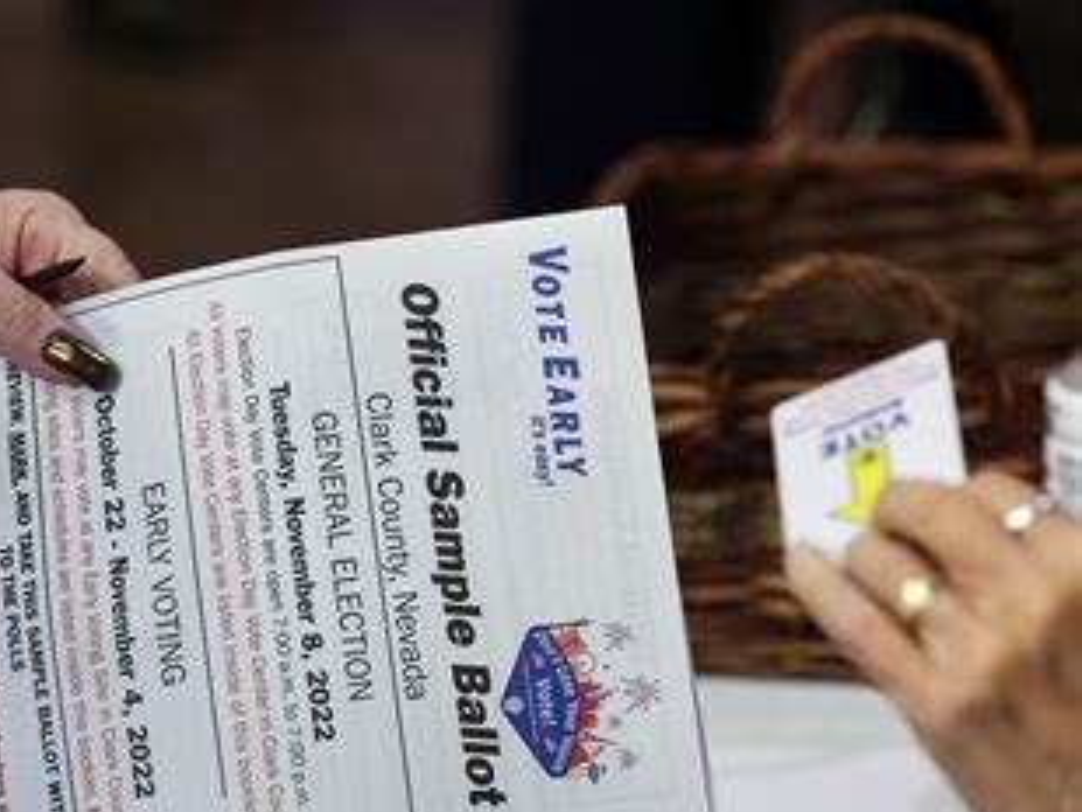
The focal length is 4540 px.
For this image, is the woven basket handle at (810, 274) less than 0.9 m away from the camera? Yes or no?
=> No
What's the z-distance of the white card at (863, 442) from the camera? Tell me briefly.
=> Its depth is about 1.51 m.
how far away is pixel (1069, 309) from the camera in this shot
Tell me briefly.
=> Pixel (1069, 309) sits about 2.10 m away.
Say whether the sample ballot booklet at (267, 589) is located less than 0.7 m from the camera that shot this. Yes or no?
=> No
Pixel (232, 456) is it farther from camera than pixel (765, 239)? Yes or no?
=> No
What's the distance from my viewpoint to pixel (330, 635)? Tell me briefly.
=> 1.48 m from the camera.
